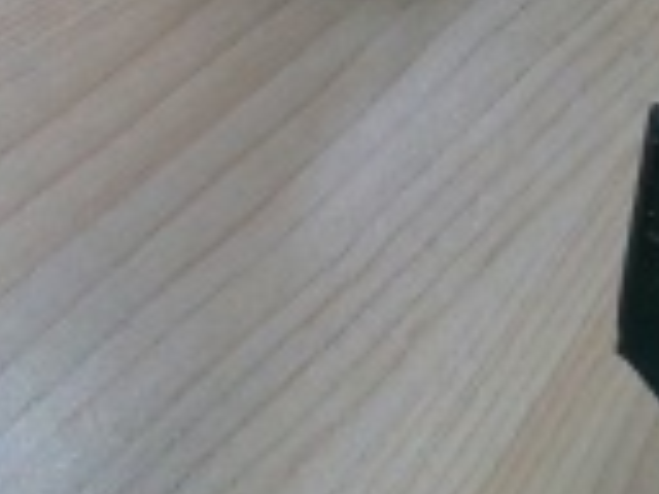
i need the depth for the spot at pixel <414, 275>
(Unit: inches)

Roughly 8.3 inches.

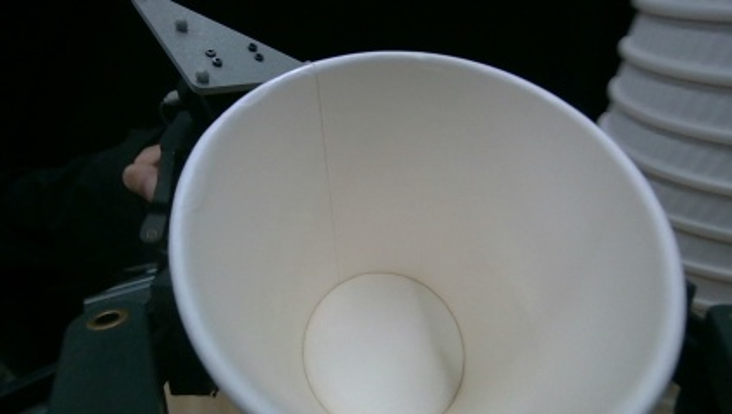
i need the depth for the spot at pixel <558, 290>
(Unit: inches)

Roughly 3.2 inches.

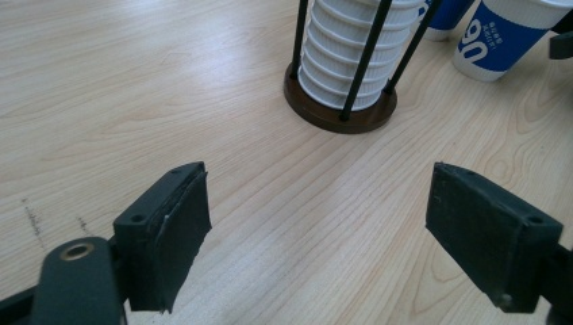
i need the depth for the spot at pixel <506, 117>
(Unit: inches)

Roughly 11.8 inches.

